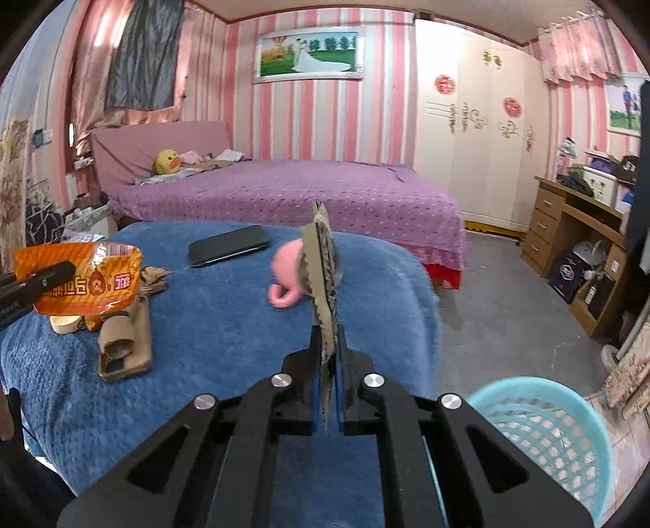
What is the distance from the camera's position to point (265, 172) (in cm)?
162.7

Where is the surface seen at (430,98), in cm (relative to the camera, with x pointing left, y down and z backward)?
(-94.8, -153.4, -175.2)

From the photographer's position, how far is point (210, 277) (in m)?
0.37

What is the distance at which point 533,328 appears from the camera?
944 mm

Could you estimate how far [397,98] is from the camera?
2.29 metres

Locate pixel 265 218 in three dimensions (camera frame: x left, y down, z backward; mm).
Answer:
(264, -211, -1065)

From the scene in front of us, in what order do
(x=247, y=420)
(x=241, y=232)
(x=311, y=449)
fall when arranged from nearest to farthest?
(x=247, y=420)
(x=311, y=449)
(x=241, y=232)

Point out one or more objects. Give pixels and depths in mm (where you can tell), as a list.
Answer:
- flat newspaper-print packet (322, 264)
- brown phone case (143, 340): 231 mm
- light blue mesh basket (544, 430)

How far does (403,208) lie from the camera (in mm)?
954

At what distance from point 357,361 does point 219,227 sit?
1.668ft

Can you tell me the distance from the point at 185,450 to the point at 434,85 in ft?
8.46

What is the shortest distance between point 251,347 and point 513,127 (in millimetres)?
2806

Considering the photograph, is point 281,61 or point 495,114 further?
point 281,61

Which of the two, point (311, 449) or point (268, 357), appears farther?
point (268, 357)

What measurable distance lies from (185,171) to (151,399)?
2.10 meters

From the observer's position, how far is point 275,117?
102.38 inches

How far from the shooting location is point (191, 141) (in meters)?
2.08

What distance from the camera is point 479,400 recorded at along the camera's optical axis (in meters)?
0.18
